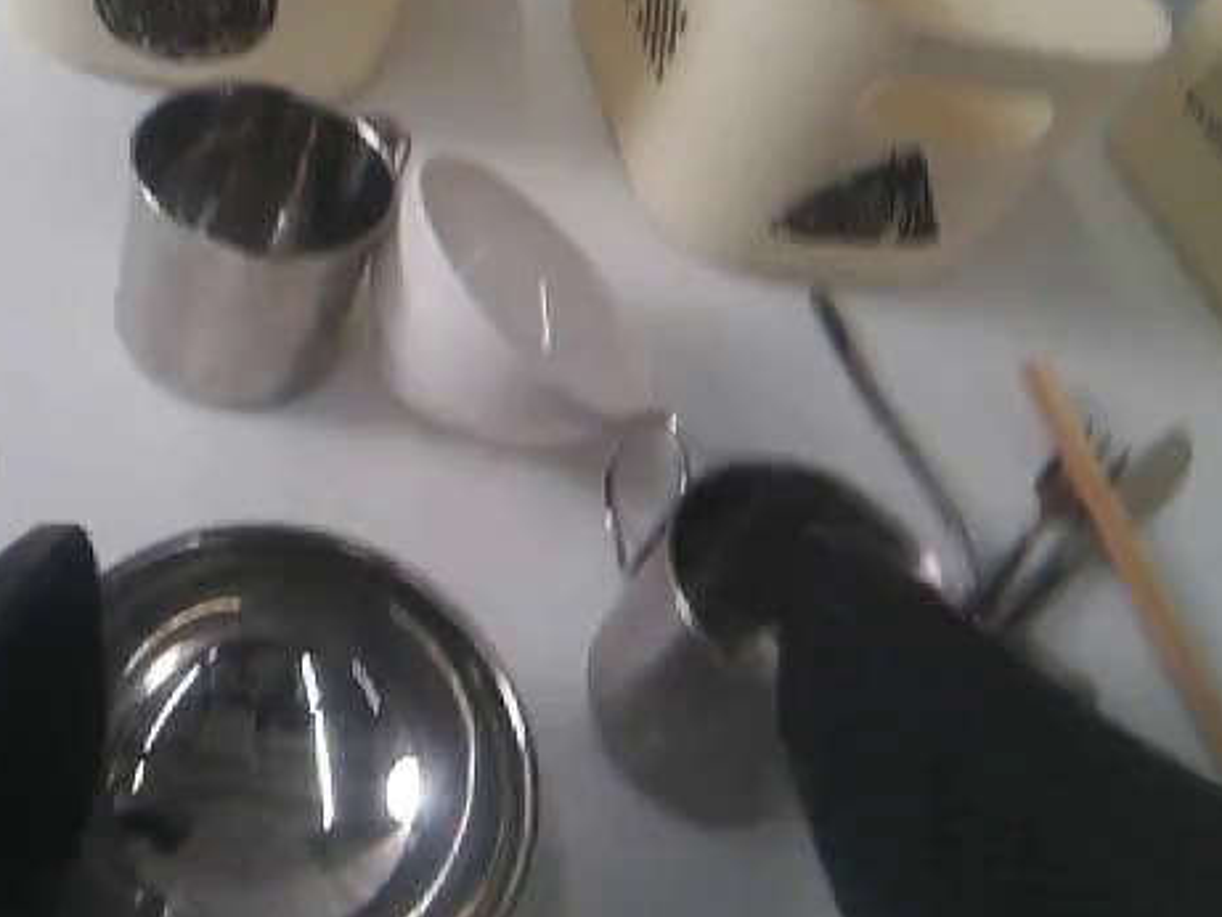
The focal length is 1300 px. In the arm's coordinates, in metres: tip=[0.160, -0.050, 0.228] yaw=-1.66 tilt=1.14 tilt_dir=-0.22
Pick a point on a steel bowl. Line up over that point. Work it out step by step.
Steel bowl: pixel (298, 754)
Where the gripper would land: below the image
Error right in the image ≈ 0.025 m
Error up in the image ≈ 0.071 m
Image right, in the arm's axes = (cos(yaw), sin(yaw)) = (cos(-1.66), sin(-1.66)) = (-0.089, -0.996)
Image up, in the arm's axes = (-sin(yaw), cos(yaw)) = (0.996, -0.089)
Move = error right × image right + error up × image up = 0.025 × (-0.089, -0.996) + 0.071 × (0.996, -0.089) = (0.068, -0.031) m
Goal = tip + move = (0.160, -0.050) + (0.068, -0.031) = (0.228, -0.081) m
Distance to move = √(0.068² + (-0.031)²) = 0.075 m
Already lined up (within 0.02 m)? 0.075 ≥ 0.02, so no
